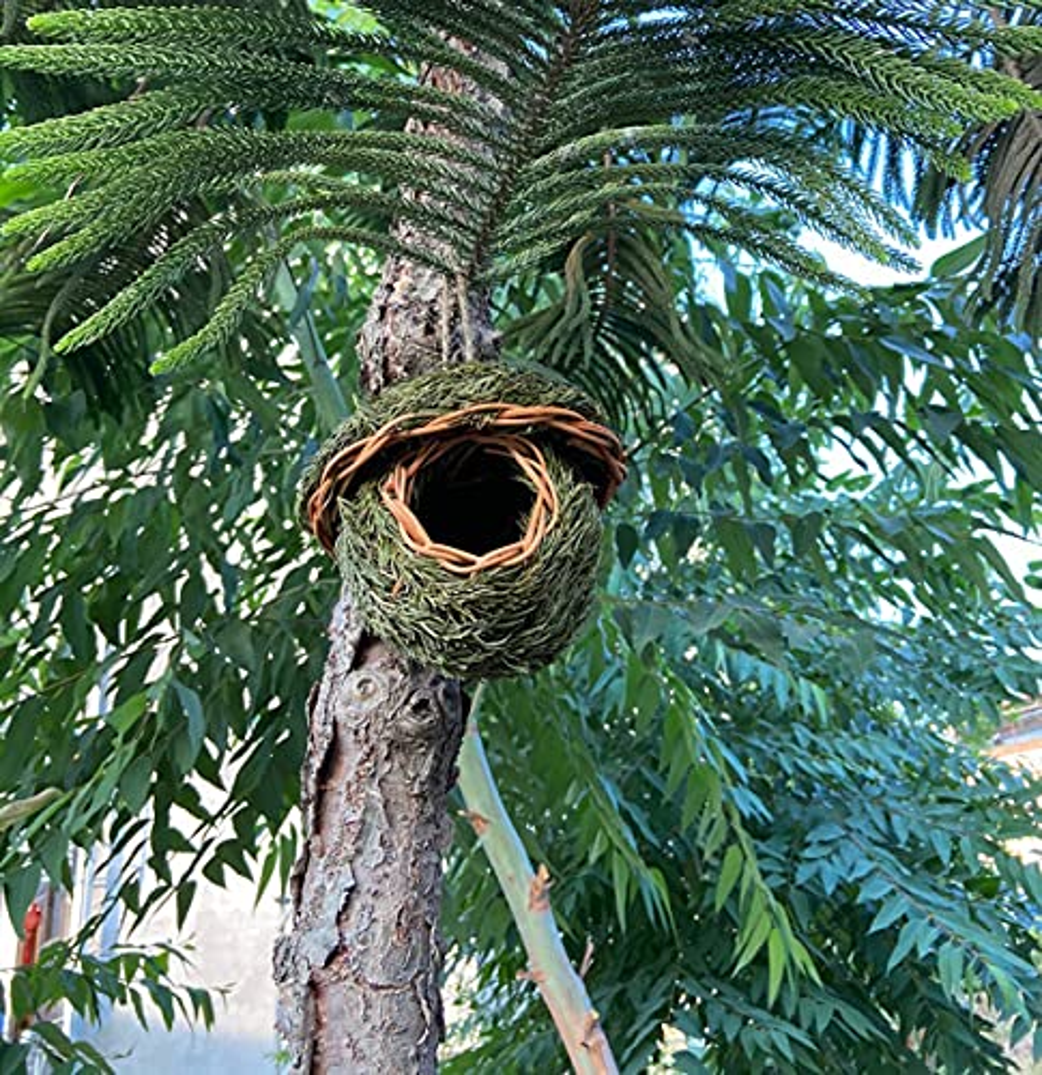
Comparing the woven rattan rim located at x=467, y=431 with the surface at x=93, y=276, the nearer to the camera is the woven rattan rim located at x=467, y=431.
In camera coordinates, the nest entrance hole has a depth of 1035 mm.
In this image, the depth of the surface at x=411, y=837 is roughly 1053 mm.
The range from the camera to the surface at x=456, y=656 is 968 mm.
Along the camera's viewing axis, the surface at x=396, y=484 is 969 mm out.
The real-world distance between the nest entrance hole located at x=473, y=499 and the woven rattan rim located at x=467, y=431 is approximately 71 mm.
